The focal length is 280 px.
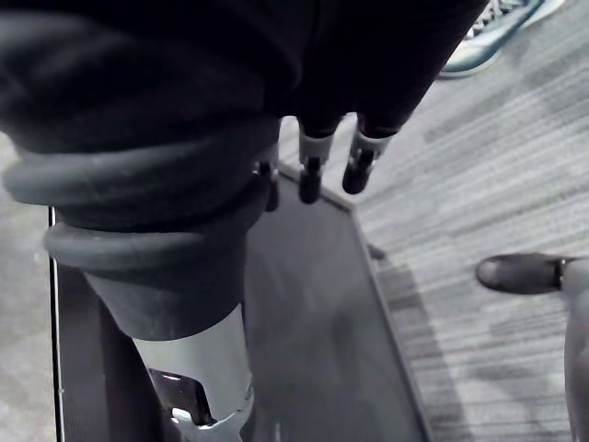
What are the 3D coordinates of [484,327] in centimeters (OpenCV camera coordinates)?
(37.7, 18.4, 53.4)

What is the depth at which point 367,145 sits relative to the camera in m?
0.129

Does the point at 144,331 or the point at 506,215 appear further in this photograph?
the point at 506,215

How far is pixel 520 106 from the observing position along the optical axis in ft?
1.766

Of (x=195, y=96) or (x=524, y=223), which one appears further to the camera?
(x=524, y=223)

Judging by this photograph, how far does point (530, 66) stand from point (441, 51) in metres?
0.693

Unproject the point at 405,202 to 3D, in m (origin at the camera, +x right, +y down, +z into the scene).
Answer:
(0.274, -0.068, 0.650)

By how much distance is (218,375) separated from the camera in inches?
3.35

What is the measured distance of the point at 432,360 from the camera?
0.583m

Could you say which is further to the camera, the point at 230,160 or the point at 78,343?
the point at 78,343

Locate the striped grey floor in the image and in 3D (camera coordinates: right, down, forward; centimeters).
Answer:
(478, 139), at (39.1, -18.9, 57.5)

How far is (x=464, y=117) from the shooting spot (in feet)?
1.952

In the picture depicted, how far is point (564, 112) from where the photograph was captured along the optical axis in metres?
0.496

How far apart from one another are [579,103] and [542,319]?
0.390m

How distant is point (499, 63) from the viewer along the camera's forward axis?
1.861 feet

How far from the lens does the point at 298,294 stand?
292 mm

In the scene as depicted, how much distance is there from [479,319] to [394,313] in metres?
0.162

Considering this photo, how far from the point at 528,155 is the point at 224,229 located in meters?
0.673
